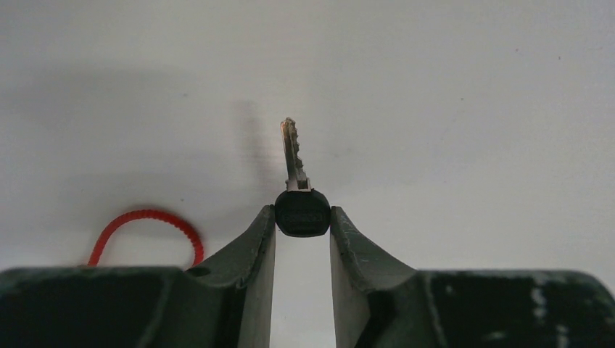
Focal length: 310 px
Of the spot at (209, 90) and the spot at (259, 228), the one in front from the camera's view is the spot at (259, 228).
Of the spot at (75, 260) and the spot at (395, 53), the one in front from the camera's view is the spot at (395, 53).
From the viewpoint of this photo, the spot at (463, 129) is 0.133 meters away.
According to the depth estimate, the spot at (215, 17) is 0.125 meters from the camera.
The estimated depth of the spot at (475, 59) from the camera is 0.118 meters.
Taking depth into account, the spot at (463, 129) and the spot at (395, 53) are 0.044 meters apart.
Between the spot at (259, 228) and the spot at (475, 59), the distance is 0.103 meters.
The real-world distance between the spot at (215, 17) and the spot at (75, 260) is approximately 0.217 meters.
